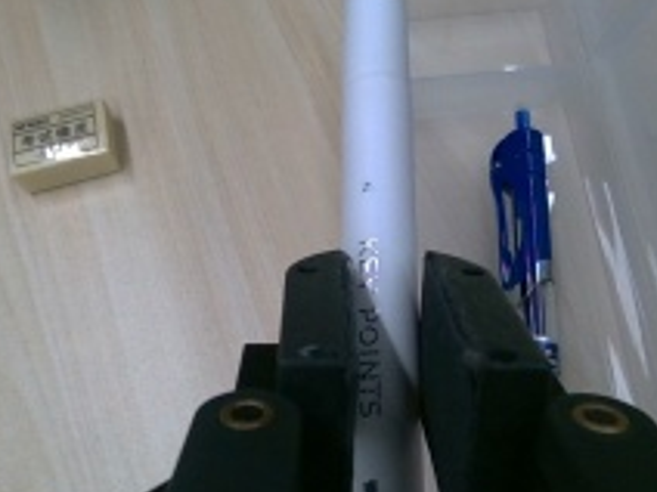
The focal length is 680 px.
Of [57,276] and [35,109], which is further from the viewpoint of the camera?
[35,109]

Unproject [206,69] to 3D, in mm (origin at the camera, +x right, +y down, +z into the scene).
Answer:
(-43, -62, 236)

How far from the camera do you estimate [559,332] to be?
0.190 m

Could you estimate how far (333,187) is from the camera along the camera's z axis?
214 mm

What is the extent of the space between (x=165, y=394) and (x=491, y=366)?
0.461ft

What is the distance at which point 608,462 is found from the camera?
6.0cm

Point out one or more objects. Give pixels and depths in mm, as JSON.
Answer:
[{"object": "blue pen", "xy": [522, 218], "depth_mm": 193}, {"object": "small tan eraser", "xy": [66, 143], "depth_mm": 211}, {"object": "long white marker", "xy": [379, 196], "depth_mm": 93}]

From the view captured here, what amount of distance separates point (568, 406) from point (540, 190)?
0.452ft

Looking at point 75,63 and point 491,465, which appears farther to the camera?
point 75,63

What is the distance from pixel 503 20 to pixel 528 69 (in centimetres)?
2.4

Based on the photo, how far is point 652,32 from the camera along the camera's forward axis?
0.182 m

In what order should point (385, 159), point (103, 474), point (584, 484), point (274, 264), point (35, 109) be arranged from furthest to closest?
point (35, 109), point (274, 264), point (103, 474), point (385, 159), point (584, 484)

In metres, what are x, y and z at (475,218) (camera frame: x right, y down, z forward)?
(0.045, -0.008, 0.206)

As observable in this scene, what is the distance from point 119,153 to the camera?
22.0cm

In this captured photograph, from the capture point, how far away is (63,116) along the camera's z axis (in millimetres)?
215

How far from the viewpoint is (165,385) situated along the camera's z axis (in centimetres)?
19.1

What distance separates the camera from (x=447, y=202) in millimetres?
209

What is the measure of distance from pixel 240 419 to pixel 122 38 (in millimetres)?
210
